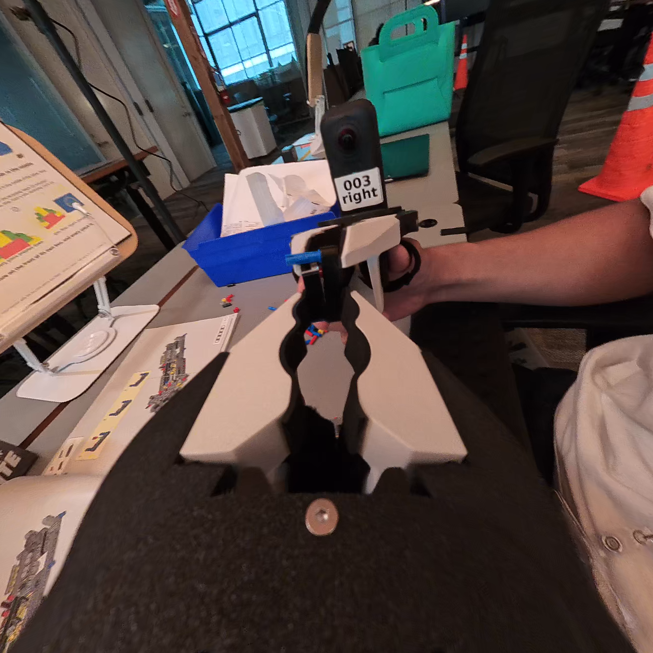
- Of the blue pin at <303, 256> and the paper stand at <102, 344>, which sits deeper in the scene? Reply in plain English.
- The paper stand is further.
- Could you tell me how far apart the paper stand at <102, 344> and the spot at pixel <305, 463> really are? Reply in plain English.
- About 47.3cm, straight-line.
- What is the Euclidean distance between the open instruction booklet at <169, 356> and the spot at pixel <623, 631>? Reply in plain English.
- They're about 52.2cm apart.
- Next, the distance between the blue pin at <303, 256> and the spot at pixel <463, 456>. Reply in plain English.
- They're about 9.7cm apart.
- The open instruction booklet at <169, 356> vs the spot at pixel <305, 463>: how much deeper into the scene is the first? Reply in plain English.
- The open instruction booklet at <169, 356> sits 17.7cm further back.
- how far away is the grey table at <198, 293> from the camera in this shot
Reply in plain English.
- I'd estimate 57.0cm.
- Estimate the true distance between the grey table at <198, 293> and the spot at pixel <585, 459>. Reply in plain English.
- Best guess: 61.3cm.
